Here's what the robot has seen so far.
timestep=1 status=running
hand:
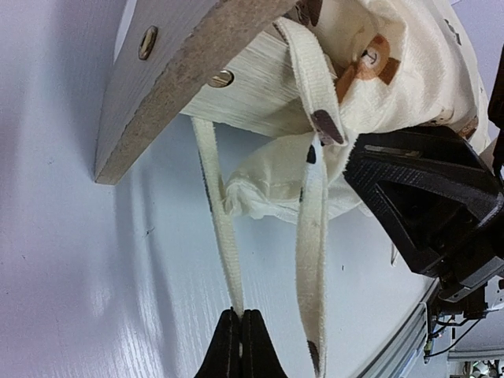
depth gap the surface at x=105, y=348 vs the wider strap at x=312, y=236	3 centimeters
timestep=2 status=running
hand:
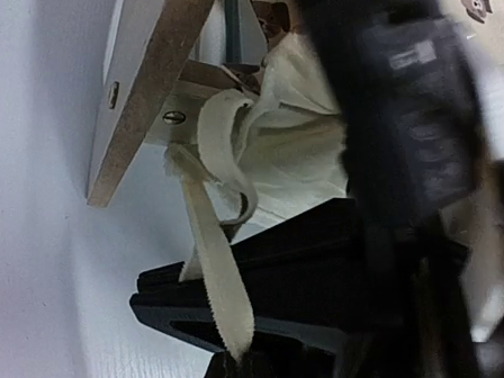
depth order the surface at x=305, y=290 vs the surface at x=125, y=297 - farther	the surface at x=125, y=297
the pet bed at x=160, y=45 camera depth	10 centimeters
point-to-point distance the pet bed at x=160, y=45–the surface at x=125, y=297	17 centimeters
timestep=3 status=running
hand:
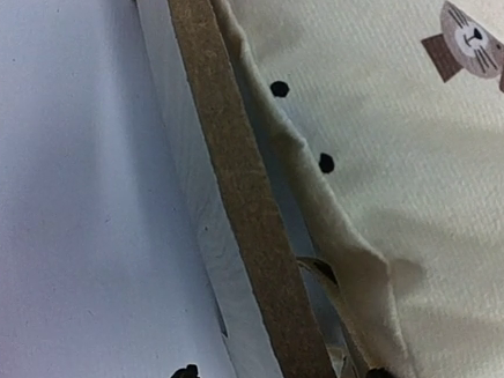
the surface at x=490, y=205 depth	9 centimeters
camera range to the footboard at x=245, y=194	9 centimeters
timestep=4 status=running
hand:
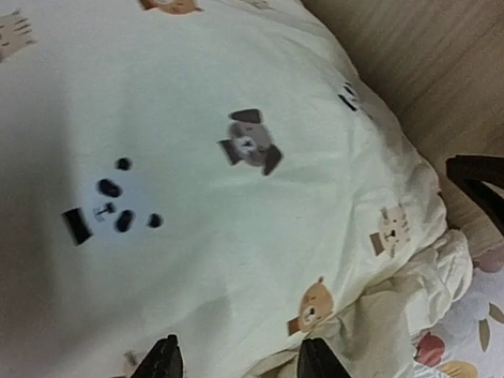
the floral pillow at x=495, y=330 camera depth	28 centimeters
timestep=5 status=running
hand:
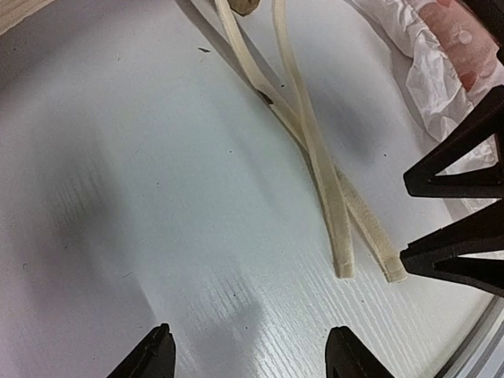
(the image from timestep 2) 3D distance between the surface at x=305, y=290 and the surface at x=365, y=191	4 centimeters
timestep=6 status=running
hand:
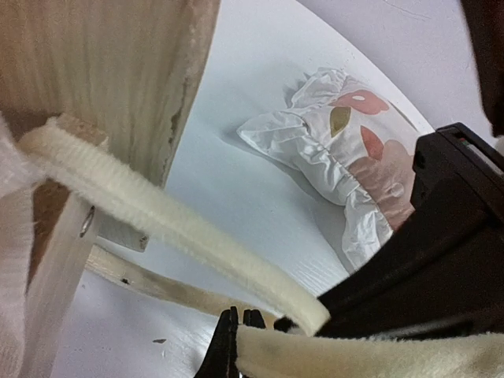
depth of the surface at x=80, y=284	13 centimeters
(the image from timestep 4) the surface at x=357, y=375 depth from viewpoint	17 centimeters
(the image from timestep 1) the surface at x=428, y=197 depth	12 centimeters
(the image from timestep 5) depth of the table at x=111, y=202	14 centimeters
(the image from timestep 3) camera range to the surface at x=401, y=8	10 centimeters
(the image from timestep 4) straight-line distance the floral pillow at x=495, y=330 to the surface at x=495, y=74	25 centimeters
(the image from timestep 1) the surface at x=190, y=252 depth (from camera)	17 centimeters
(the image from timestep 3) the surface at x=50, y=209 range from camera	22 centimeters
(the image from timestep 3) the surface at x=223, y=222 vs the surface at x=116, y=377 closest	the surface at x=223, y=222
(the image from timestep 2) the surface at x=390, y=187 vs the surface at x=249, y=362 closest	the surface at x=390, y=187
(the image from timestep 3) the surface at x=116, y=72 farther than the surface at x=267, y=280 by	16 centimeters
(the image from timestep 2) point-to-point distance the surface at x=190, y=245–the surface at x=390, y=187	21 centimeters
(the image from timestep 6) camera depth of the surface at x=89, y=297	13 centimeters
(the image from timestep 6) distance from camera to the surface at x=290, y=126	19 centimeters
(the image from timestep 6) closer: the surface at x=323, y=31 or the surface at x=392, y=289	the surface at x=392, y=289
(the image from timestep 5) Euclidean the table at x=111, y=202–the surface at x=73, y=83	8 centimeters
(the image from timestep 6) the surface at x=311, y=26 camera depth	40 centimeters
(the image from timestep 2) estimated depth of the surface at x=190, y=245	26 centimeters
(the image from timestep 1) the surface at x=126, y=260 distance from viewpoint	14 centimeters
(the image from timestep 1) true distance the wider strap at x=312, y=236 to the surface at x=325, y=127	4 centimeters
